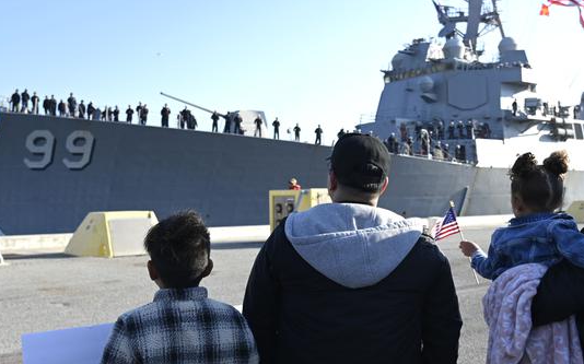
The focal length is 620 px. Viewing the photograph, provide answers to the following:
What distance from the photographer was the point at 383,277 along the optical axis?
5.98 ft

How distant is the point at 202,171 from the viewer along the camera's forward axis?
20557mm

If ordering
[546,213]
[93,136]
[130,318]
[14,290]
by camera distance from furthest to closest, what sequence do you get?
[93,136] → [14,290] → [546,213] → [130,318]

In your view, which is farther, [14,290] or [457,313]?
[14,290]

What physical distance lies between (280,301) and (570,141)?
29.3 m

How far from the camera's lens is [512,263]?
7.06 ft

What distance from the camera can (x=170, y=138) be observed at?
65.3 ft

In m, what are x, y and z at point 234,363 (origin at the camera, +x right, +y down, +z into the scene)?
(-0.17, 0.54, 1.84)

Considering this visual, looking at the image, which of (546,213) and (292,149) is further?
(292,149)

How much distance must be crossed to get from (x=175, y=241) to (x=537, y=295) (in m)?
1.14

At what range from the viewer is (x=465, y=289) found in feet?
28.5

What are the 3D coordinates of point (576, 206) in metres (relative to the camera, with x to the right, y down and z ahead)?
(9.57, 0.81, 20.51)

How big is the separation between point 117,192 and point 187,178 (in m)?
2.25

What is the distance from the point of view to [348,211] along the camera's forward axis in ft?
6.18

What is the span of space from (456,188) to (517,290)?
2324 cm

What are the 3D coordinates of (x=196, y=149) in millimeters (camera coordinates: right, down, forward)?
(-3048, -1028, 20152)

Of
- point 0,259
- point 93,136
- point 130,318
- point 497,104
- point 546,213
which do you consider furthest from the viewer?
point 497,104

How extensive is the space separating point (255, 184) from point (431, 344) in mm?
19489

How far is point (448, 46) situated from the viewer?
95.6 feet

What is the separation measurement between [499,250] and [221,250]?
1202 cm

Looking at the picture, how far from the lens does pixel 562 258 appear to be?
2.02m

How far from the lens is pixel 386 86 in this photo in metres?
30.7

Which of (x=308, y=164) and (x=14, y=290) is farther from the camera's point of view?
(x=308, y=164)
